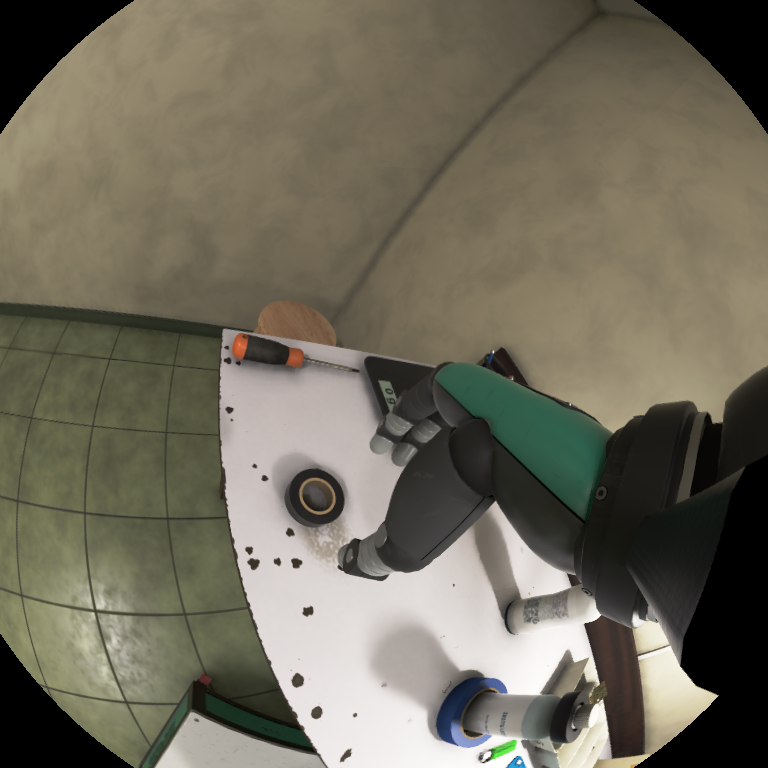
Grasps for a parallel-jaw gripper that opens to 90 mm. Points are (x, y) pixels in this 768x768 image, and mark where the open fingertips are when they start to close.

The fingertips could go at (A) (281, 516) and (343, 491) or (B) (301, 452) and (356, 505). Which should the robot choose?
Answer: A

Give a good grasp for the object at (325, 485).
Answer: [[289, 469], [337, 529]]

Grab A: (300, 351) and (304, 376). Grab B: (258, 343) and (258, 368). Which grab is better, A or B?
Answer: B

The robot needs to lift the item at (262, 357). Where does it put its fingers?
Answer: [[246, 376], [280, 341]]

